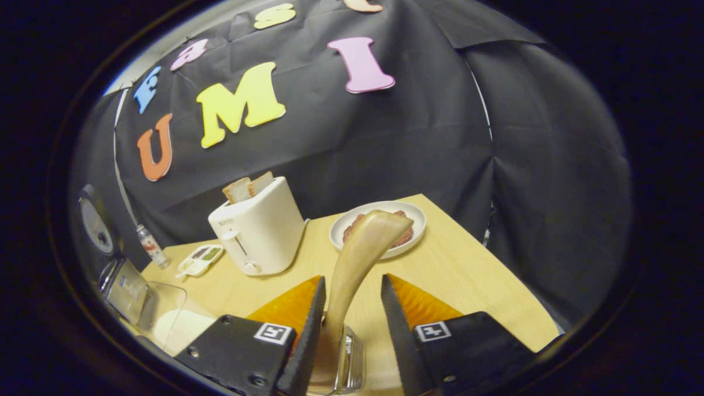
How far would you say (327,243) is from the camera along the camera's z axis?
0.405 m

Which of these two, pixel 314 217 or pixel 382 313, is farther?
pixel 314 217

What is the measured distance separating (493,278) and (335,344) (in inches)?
8.98

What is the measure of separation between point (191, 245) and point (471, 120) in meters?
1.245

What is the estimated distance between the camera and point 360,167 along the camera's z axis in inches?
24.59

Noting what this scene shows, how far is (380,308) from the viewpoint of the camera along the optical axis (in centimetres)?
20.8

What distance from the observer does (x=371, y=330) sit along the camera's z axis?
17.4 centimetres

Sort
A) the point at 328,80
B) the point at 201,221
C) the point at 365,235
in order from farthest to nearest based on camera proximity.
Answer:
1. the point at 201,221
2. the point at 328,80
3. the point at 365,235

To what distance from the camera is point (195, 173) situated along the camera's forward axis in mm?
542

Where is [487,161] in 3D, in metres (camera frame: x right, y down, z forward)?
(0.575, -0.180, 0.641)

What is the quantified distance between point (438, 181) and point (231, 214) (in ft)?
2.189

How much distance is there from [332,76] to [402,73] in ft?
0.837

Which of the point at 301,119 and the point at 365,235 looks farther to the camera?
the point at 301,119

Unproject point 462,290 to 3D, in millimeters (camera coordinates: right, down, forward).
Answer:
(148, 138, 192)

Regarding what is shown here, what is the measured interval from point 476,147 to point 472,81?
0.333 meters

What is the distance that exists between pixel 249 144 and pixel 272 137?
0.091 meters

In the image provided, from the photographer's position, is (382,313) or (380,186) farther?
(380,186)

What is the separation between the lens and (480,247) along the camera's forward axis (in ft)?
0.837

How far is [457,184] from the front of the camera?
671 millimetres

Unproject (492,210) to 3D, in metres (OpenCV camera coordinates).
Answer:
(0.659, 0.060, 0.711)

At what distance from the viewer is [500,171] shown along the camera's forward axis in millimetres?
603

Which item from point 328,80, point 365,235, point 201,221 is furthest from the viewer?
point 201,221

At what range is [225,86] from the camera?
477mm
